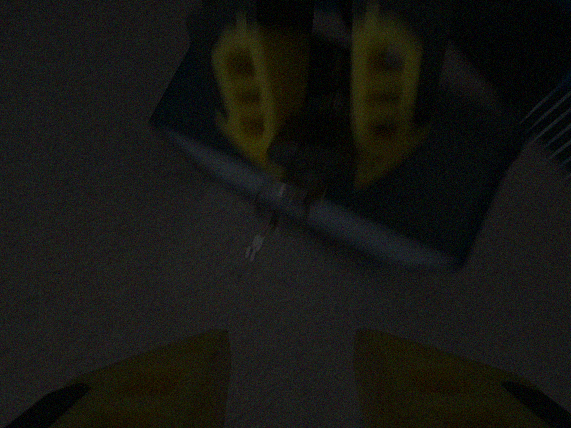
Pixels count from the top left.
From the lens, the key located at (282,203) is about 5 inches away.
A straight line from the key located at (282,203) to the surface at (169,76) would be 11 inches long.
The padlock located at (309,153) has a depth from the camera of 5 inches.
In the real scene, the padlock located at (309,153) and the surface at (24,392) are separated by 7 inches, point to point.
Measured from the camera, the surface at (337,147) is 5 inches away.
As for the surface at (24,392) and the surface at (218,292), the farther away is the surface at (218,292).
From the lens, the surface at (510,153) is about 6 inches away.
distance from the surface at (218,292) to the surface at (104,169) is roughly 5 inches
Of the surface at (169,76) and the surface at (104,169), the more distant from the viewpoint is the surface at (169,76).
